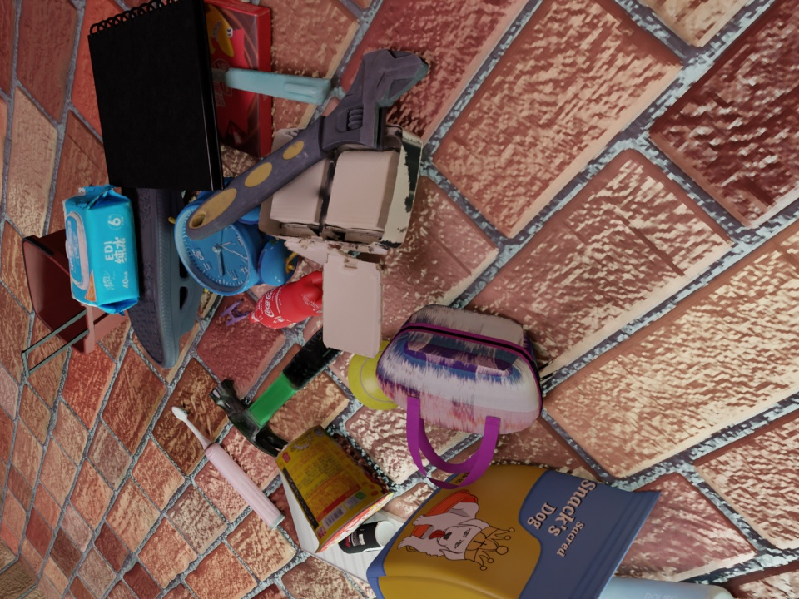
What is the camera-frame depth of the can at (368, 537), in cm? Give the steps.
Edge pixels: (338, 543), (395, 531)
True span across the line of sight ≈ 6.8 cm
Apparent span = √((395 − 338)² + (543 − 531)²) = 58 px
Focal length ≈ 760 px
Distance from the camera = focal length × true span / apparent span = 760 × 6.8 / 58 = 89.1 cm
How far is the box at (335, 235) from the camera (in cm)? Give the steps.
Edge pixels: (388, 126), (334, 348)
True span across the line of sight ≈ 19.6 cm
Apparent span = √((388 − 334)² + (348 − 126)²) = 228 px
Distance from the camera = focal length × true span / apparent span = 760 × 19.6 / 228 = 65.3 cm
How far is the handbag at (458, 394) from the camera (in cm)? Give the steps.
Edge pixels: (448, 306), (448, 488)
True span across the line of sight ≈ 15.6 cm
Apparent span = 488 − 306 = 182 px
Distance from the camera = focal length × true span / apparent span = 760 × 15.6 / 182 = 65.1 cm
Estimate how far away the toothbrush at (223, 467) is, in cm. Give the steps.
Edge pixels: (172, 406), (278, 524)
True span across the line of sight ≈ 22.2 cm
Apparent span = √((278 − 172)² + (524 − 406)²) = 159 px
Distance from the camera = focal length × true span / apparent span = 760 × 22.2 / 159 = 106.1 cm
